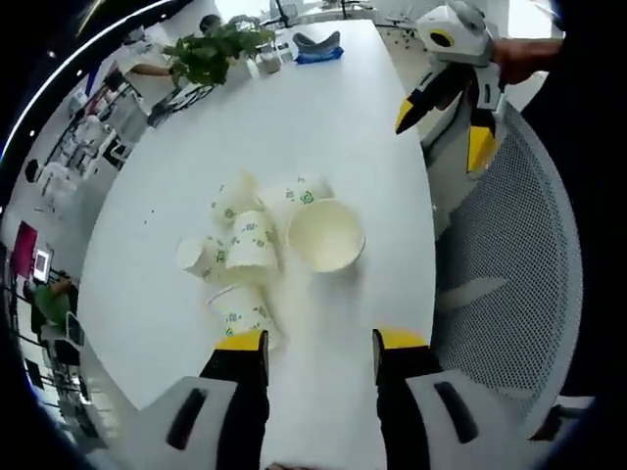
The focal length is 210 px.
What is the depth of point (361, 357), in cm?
21.6
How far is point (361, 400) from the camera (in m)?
0.19
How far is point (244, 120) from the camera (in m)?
0.45
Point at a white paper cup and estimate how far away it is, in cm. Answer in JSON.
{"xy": [325, 234], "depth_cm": 20.4}
